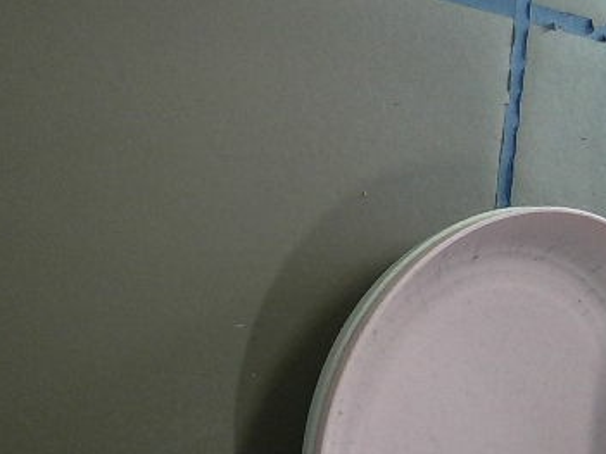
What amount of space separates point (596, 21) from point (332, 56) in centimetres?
16.0

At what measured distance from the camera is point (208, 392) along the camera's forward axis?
33.3cm

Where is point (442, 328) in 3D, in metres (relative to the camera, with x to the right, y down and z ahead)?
(0.063, 0.046, 0.376)

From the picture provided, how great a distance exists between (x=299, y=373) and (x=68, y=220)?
12.2 cm

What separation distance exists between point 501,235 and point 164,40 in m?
0.174

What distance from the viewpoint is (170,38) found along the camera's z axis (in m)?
0.315

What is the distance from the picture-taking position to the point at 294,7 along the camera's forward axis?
34.1 centimetres

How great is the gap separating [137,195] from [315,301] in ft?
0.306

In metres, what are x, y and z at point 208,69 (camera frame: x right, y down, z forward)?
(-0.039, -0.064, 0.324)

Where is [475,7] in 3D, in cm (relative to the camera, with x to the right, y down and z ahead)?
(8.2, -10.4, 38.7)

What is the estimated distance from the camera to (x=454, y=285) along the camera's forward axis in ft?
1.230

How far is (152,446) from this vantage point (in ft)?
1.060

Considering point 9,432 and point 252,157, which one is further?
point 252,157

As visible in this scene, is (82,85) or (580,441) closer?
(82,85)

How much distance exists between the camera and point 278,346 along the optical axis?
347 mm

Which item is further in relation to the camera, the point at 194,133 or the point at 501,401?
the point at 501,401

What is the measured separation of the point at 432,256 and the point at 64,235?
0.151 metres

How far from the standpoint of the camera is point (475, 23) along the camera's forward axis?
15.25 inches

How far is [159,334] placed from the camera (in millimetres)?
321

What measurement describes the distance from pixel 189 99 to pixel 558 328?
21.7cm

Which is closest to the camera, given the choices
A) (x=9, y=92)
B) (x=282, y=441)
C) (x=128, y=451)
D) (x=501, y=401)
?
(x=9, y=92)

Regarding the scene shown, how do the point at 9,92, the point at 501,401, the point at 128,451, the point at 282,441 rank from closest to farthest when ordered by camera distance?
the point at 9,92 → the point at 128,451 → the point at 282,441 → the point at 501,401

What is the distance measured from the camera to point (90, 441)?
0.311m
